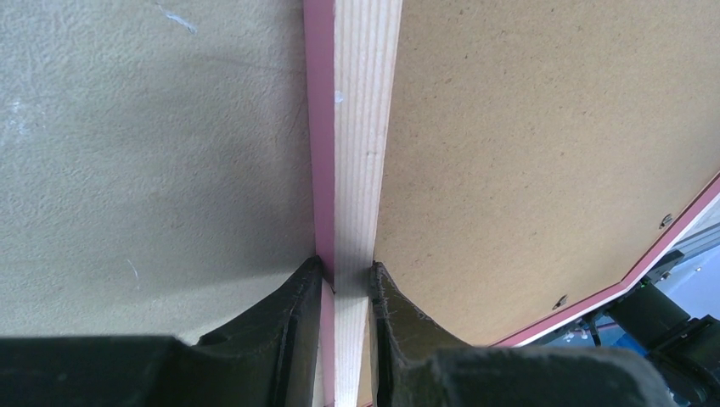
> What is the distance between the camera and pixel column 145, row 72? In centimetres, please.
7.7
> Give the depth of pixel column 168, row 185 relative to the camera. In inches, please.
3.7
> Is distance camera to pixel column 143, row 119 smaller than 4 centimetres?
no
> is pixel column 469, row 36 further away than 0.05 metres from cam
yes
